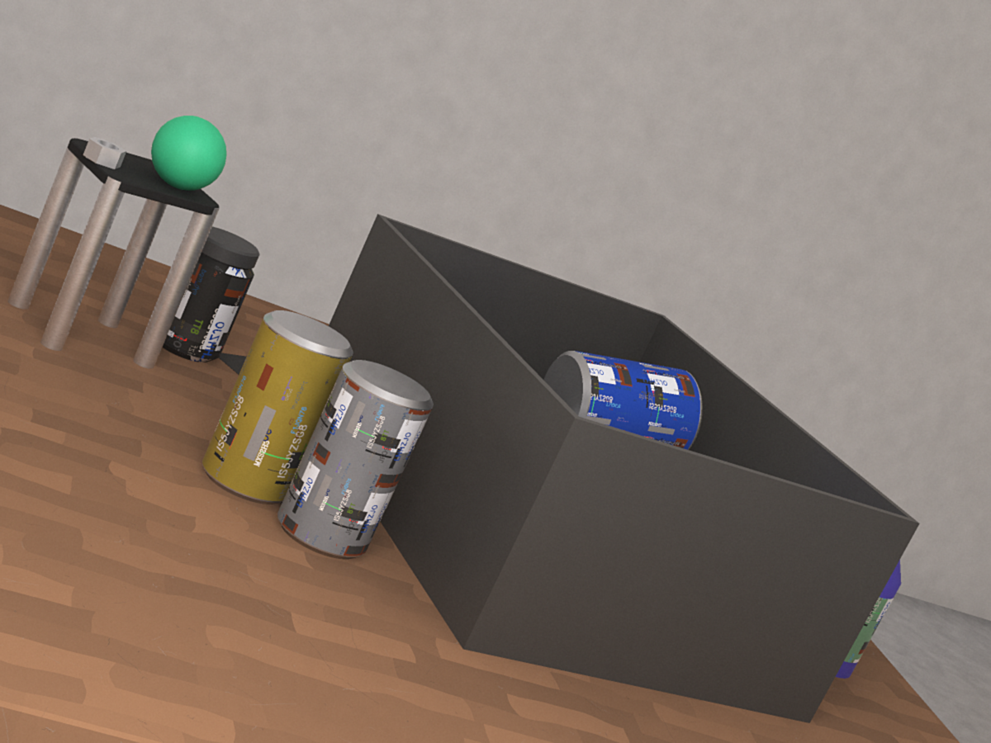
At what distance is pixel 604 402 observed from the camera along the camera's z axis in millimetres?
1253

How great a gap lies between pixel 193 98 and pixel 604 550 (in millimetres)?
2766

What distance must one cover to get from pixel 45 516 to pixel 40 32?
2717mm

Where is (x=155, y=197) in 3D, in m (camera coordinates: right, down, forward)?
(-0.253, -0.130, 1.236)

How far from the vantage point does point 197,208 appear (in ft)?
4.133

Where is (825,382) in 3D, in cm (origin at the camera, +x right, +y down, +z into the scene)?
(89.6, 3.0, 449.9)

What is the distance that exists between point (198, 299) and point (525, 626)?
43.5 centimetres

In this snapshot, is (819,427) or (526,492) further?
(819,427)

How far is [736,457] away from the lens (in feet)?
4.445

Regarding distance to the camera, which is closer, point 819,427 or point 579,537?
point 579,537

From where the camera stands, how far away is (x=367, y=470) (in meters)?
1.090

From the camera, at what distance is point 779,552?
1.132m

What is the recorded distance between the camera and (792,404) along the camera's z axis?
449.2cm

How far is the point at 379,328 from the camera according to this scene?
1300mm

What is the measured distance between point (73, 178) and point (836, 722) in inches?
28.02

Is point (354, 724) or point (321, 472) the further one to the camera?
point (321, 472)

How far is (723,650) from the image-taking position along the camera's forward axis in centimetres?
115.0
